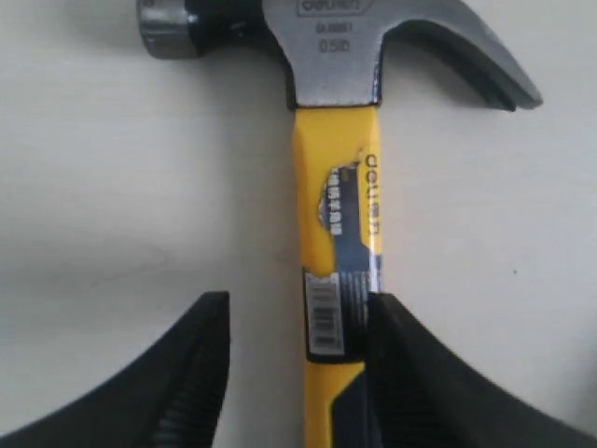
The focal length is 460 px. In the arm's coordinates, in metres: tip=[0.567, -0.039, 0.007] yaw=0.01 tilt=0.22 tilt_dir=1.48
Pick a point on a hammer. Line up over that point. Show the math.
Hammer: at (326, 42)
Spot straight below the gripper: (301, 308)
Offset right in the picture ≈ 0.007 m
Offset up in the picture ≈ 0.074 m
Picture right, in the arm's axes = (cos(yaw), sin(yaw)) = (cos(0.01), sin(0.01)) = (1.000, 0.010)
Picture up, in the arm's axes = (-sin(yaw), cos(yaw)) = (-0.010, 1.000)
Move = offset right * picture right + offset up * picture up = 0.007 * (1.000, 0.010) + 0.074 * (-0.010, 1.000) = (0.006, 0.074) m
New position = tip + move = (0.567, -0.039) + (0.006, 0.074) = (0.573, 0.035) m
Distance to move = sqrt(0.006^2 + 0.074^2) = 0.074 m
Lined up already (within 0.02 m)? 0.074 >= 0.02, so no
